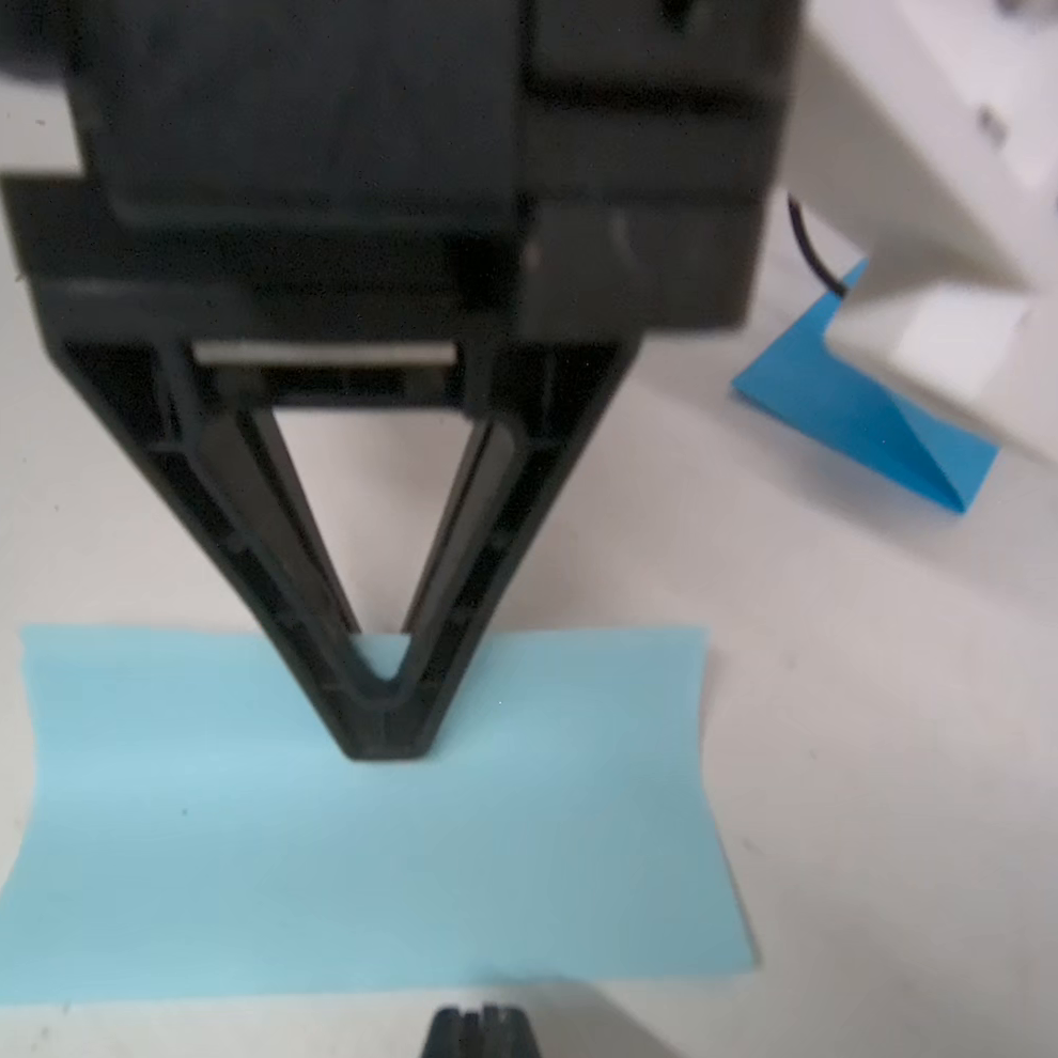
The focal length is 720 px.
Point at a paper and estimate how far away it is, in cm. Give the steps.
Location: (227, 861)
Opposite edges: (32, 815), (704, 798)
Apparent size = sqrt((704 - 32)^2 + (815 - 798)^2) = 672 px
Actual size: about 11.9 cm
Depth = focal length * actual size / apparent size = 720 * 11.9 / 672 = 12.8 cm
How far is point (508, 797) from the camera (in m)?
0.130
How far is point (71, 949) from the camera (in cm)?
11.3
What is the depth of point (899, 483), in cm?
18.0
